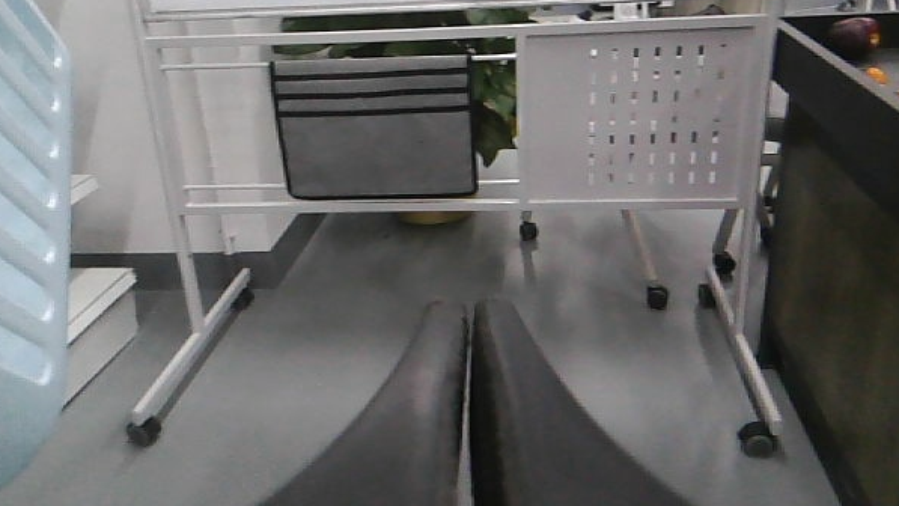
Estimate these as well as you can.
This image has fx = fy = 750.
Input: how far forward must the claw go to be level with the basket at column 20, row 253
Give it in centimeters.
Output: 10.9 centimeters
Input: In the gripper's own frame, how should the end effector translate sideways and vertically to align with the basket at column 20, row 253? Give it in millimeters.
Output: Left 138 millimeters; down 37 millimeters
